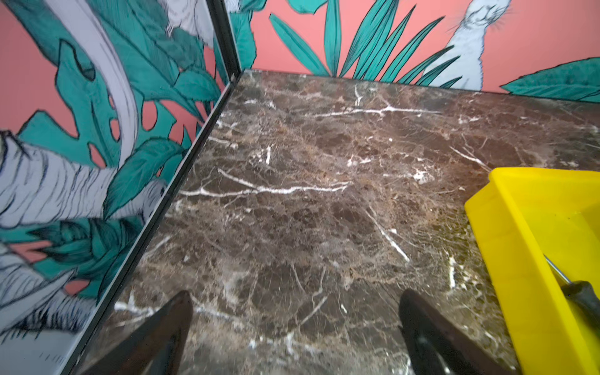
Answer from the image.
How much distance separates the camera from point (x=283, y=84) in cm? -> 49.2
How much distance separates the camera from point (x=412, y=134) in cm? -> 40.0
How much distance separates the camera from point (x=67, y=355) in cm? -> 27.9
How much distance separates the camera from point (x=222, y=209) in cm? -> 33.1
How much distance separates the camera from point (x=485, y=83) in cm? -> 47.2
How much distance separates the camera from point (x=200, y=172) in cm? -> 37.1
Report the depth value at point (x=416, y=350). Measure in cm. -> 8.5
